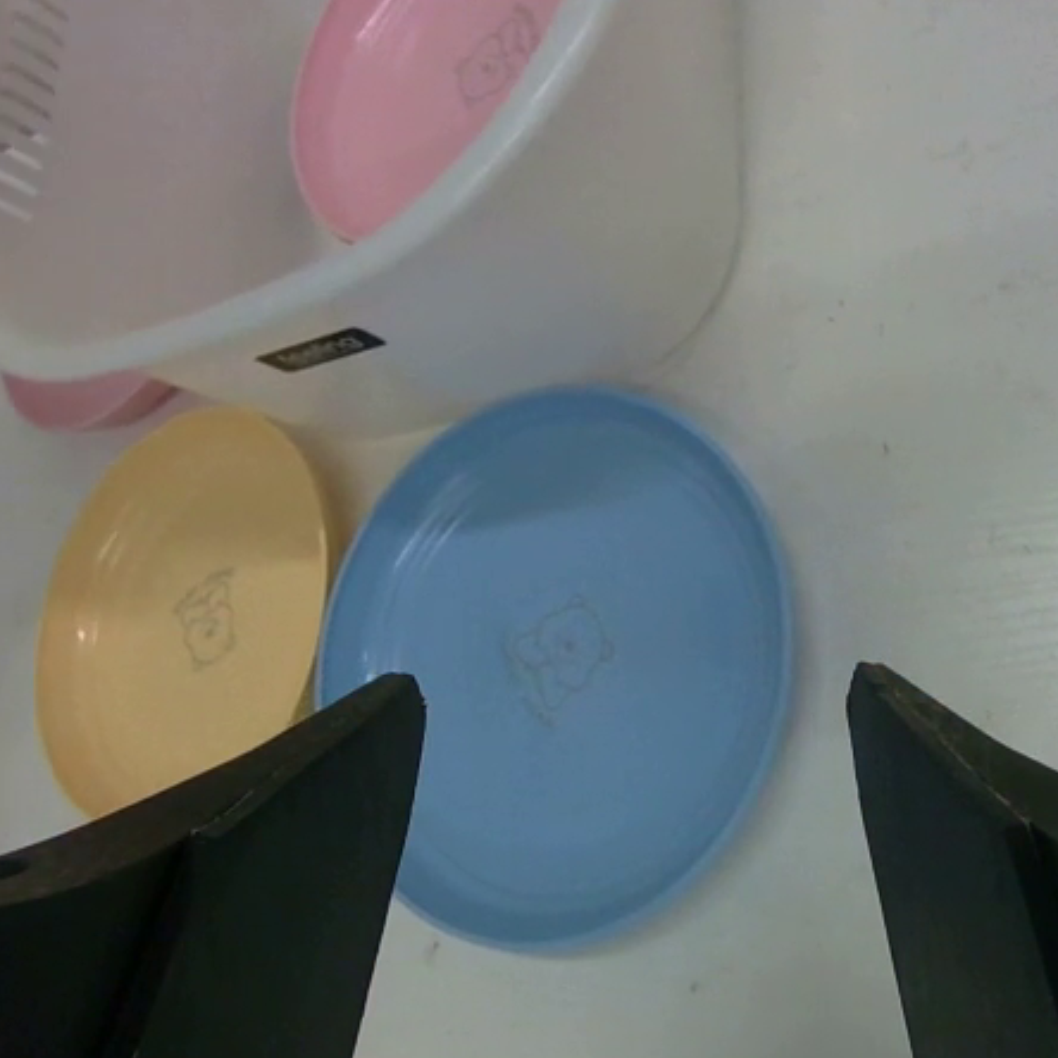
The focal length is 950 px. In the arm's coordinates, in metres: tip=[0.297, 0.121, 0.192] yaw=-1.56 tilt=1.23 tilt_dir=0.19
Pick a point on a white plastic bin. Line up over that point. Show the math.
White plastic bin: pixel (134, 232)
Going straight down, the gripper lands at: (901, 777)
Offset right in the image ≈ -0.279 m
Offset up in the image ≈ 0.229 m
Image right, in the arm's axes = (cos(yaw), sin(yaw)) = (cos(-1.56), sin(-1.56)) = (0.011, -1.000)
Image up, in the arm's axes = (-sin(yaw), cos(yaw)) = (1.000, 0.011)
Move = offset right * image right + offset up * image up = -0.279 * (0.011, -1.000) + 0.229 * (1.000, 0.011) = (0.226, 0.282) m
Target = tip + move = (0.297, 0.121) + (0.226, 0.282) = (0.523, 0.403) m
Distance to move = sqrt(0.226^2 + 0.282^2) = 0.361 m
Lined up to begin with (within 0.02 m)? 0.361 >= 0.02, so no
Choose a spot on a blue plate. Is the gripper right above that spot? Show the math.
Blue plate: pixel (570, 565)
Going straight down, the gripper lands at: (901, 777)
Offset right in the image ≈ -0.118 m
Offset up in the image ≈ 0.084 m
Image right, in the arm's axes = (cos(yaw), sin(yaw)) = (cos(-1.56), sin(-1.56)) = (0.011, -1.000)
Image up, in the arm's axes = (-sin(yaw), cos(yaw)) = (1.000, 0.011)
Move = offset right * image right + offset up * image up = -0.118 * (0.011, -1.000) + 0.084 * (1.000, 0.011) = (0.083, 0.119) m
Target = tip + move = (0.297, 0.121) + (0.083, 0.119) = (0.380, 0.240) m
Distance to move = sqrt(0.083^2 + 0.119^2) = 0.145 m
Lined up (within 0.02 m)? 0.145 >= 0.02, so no
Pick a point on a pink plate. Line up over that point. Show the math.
Pink plate: pixel (411, 70)
Going straight down, the gripper lands at: (901, 777)
Offset right in the image ≈ -0.188 m
Offset up in the image ≈ 0.326 m
Image right, in the arm's axes = (cos(yaw), sin(yaw)) = (cos(-1.56), sin(-1.56)) = (0.011, -1.000)
Image up, in the arm's axes = (-sin(yaw), cos(yaw)) = (1.000, 0.011)
Move = offset right * image right + offset up * image up = -0.188 * (0.011, -1.000) + 0.326 * (1.000, 0.011) = (0.324, 0.192) m
Target = tip + move = (0.297, 0.121) + (0.324, 0.192) = (0.621, 0.313) m
Distance to move = sqrt(0.324^2 + 0.192^2) = 0.377 m
Lined up to begin with (within 0.02 m)? 0.377 >= 0.02, so no
